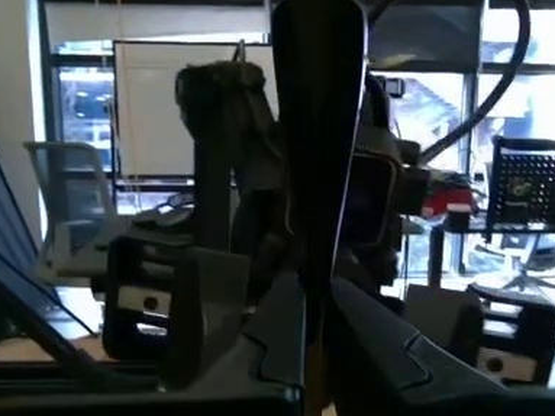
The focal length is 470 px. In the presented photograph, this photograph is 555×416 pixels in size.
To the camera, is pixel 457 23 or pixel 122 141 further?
pixel 457 23

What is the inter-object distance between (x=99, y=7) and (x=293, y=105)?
3.700 metres

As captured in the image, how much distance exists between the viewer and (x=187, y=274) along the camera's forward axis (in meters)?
0.184

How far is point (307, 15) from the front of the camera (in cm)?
8.2

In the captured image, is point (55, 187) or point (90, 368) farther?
point (55, 187)

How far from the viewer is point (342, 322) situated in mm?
81

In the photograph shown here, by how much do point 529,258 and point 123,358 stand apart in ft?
11.462

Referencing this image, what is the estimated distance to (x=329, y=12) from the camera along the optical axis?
0.269 feet

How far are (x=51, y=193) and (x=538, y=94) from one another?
127.95 inches

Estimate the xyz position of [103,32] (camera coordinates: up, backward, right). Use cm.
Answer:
(123.4, -330.7, -122.4)

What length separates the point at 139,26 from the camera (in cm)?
329.6

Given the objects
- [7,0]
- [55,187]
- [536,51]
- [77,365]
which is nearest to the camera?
[77,365]

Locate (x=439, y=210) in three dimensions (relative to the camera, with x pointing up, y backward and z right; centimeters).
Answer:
(-1.5, -239.6, 83.1)

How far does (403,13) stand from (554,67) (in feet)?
3.828

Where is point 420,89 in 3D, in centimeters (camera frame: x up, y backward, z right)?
(86.4, -341.3, 104.5)

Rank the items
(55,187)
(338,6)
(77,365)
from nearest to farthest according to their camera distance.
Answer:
(338,6) → (77,365) → (55,187)

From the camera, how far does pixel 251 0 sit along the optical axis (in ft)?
10.782

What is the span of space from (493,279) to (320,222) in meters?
3.697

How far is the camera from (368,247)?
0.216 m

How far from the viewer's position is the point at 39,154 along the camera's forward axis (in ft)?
7.115

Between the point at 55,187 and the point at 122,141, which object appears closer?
the point at 55,187

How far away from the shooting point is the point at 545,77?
10.977 feet

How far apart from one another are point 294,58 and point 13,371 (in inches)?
28.11
